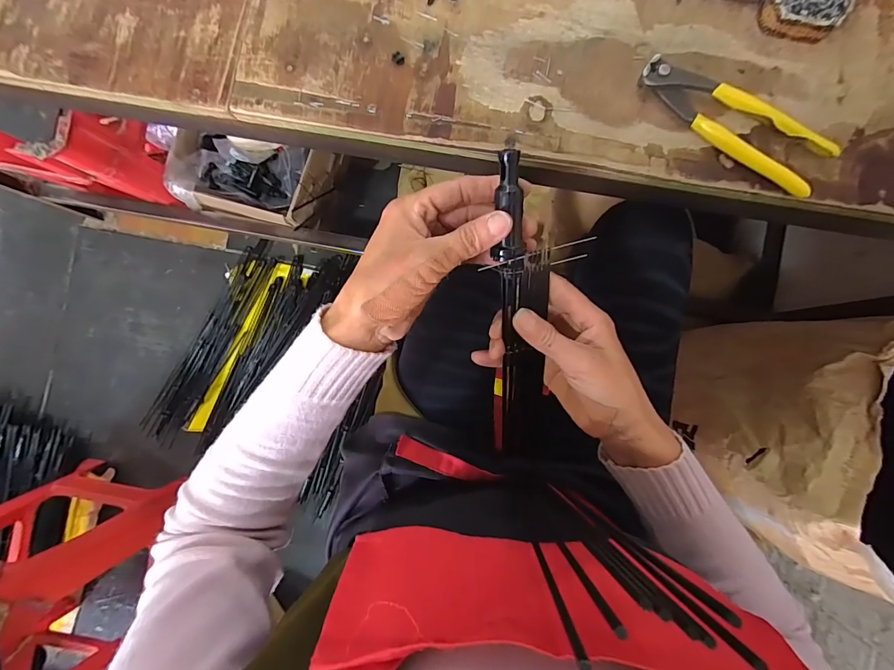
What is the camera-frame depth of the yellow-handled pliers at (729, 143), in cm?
32.4
